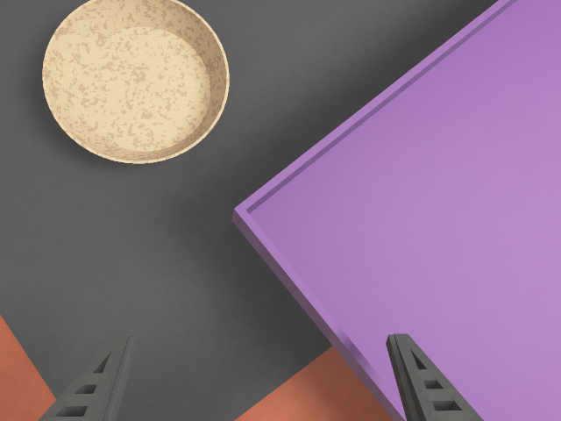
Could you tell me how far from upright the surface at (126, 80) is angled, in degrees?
90
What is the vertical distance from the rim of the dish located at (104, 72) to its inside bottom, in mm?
12
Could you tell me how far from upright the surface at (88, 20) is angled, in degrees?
28
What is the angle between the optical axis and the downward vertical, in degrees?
10
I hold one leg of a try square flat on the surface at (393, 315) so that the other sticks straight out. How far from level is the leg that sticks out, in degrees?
90
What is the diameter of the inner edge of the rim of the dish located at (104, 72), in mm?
67
